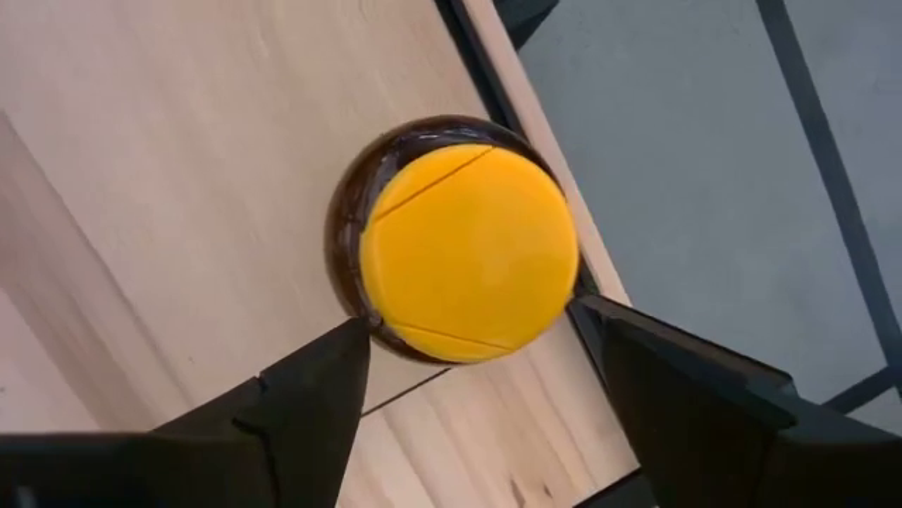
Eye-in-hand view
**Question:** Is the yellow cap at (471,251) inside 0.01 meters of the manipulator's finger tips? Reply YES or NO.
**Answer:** NO

